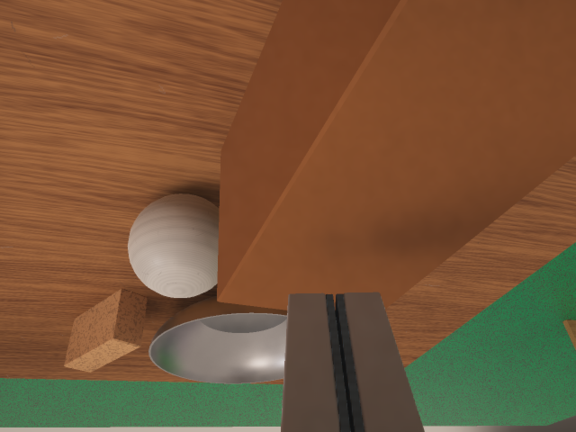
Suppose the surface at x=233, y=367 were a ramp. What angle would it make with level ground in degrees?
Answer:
approx. 53°
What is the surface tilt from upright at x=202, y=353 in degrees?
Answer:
approx. 49°
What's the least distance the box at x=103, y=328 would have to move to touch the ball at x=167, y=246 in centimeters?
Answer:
approx. 7.2 cm
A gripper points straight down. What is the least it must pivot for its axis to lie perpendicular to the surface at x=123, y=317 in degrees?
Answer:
approx. 90°
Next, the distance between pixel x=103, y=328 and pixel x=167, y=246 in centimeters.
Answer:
approx. 12.8 cm
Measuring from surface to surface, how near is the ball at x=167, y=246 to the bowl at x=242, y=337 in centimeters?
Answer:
approx. 3.7 cm
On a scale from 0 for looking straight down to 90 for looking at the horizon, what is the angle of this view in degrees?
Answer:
approx. 53°
